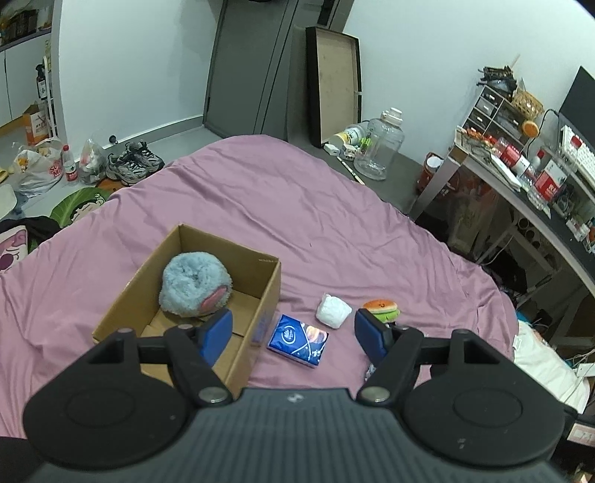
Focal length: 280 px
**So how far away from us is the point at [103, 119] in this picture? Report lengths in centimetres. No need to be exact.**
100 centimetres

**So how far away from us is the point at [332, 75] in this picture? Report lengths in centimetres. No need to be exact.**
81 centimetres

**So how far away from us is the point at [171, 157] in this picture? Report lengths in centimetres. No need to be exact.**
132 centimetres

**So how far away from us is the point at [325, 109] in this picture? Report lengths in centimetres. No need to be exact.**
81 centimetres

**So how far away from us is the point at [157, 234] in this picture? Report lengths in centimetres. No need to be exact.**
43 centimetres

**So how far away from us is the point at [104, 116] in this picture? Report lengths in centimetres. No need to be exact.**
99 centimetres

